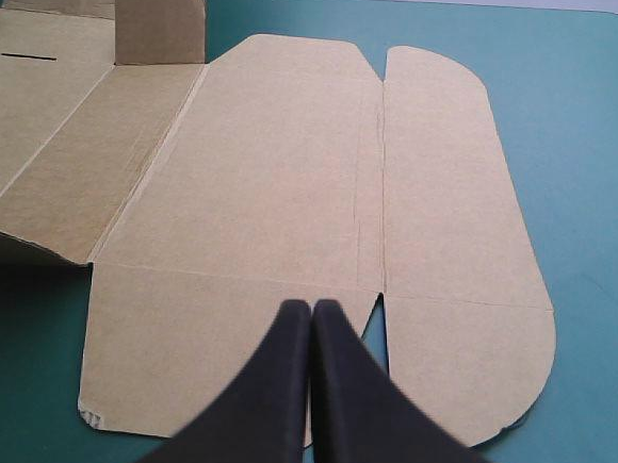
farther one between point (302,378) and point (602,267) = Point (602,267).
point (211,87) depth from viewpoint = 50.7 cm.
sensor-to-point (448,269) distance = 34.7 cm.
